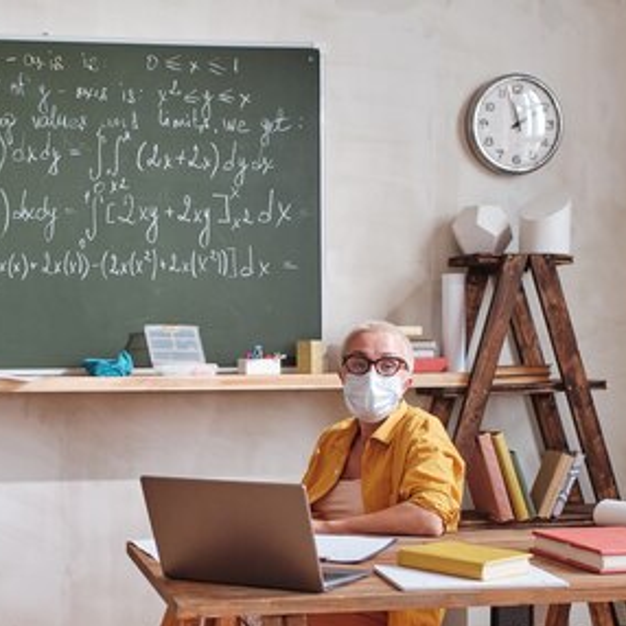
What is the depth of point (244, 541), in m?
2.172
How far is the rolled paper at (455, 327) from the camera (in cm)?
387.9
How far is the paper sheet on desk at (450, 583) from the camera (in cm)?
221.9
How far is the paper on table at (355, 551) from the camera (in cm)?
249.8
